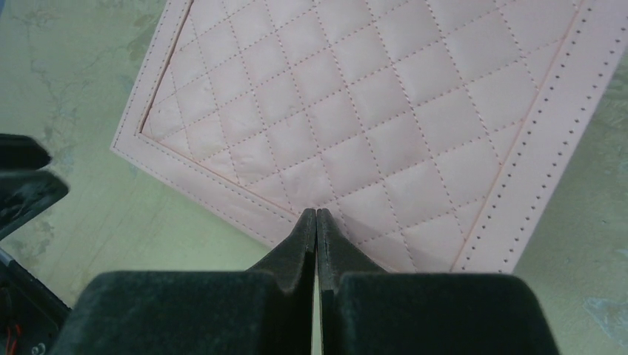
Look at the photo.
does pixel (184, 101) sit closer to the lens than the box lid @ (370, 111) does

No.

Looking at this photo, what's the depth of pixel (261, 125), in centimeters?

16.7

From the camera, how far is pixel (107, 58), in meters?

0.365

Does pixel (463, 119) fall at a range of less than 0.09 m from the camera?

No.

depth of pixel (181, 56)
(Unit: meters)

0.188

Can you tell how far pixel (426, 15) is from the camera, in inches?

5.6

